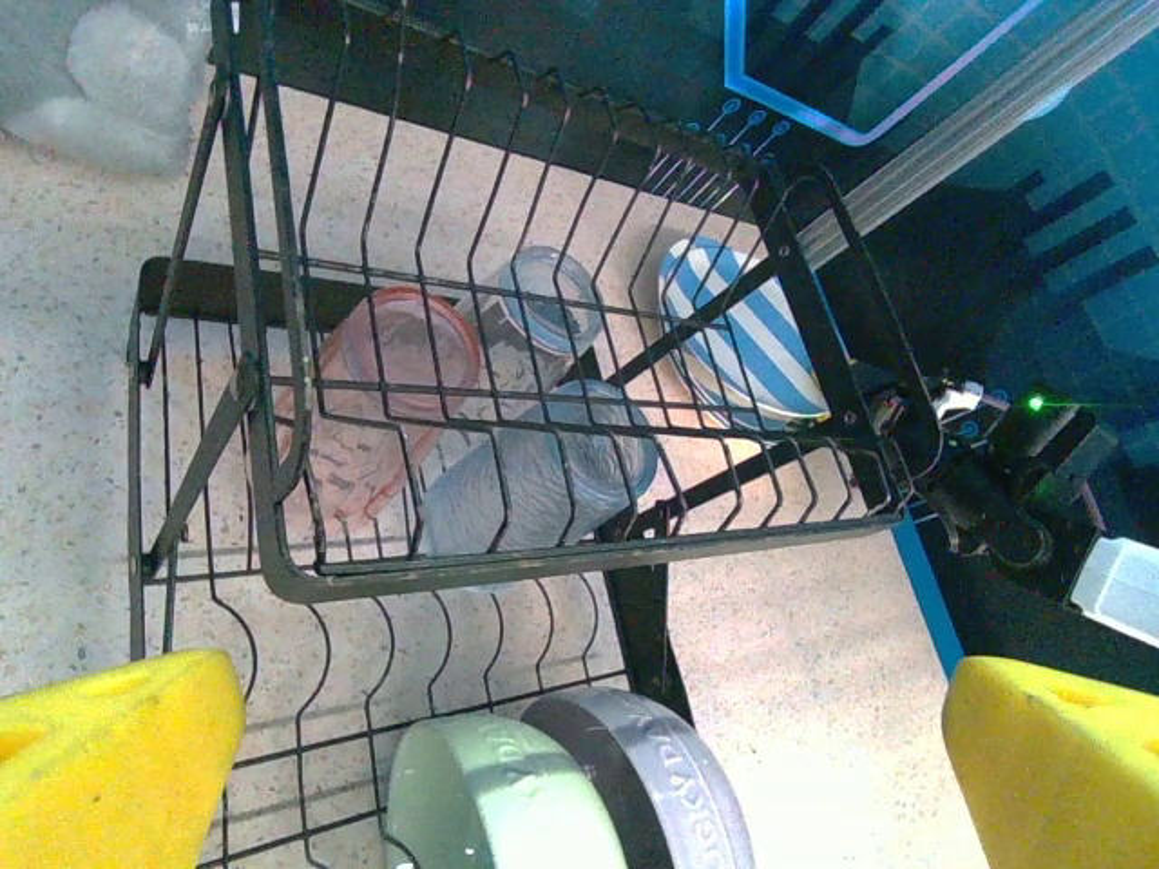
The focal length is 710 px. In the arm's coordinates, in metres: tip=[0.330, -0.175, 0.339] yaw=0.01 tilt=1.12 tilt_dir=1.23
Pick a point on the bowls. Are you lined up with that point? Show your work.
Bowls: at (498, 797)
Spot straight below the gripper: (185, 800)
Gap right in the image ≈ 0.082 m
Gap up in the image ≈ -0.001 m
Image right, in the arm's axes = (cos(yaw), sin(yaw)) = (cos(0.01), sin(0.01)) = (1.000, 0.010)
Image up, in the arm's axes = (-sin(yaw), cos(yaw)) = (-0.010, 1.000)
Move = gap right × image right + gap up × image up = 0.082 × (1.000, 0.010) + (-0.001) × (-0.010, 1.000) = (0.082, 0.000) m
New position = tip + move = (0.330, -0.175) + (0.082, 0.000) = (0.412, -0.175) m
Distance to move = √(0.082² + 0.000²) = 0.082 m
Lined up (within 0.02 m)? 0.082 ≥ 0.02, so no
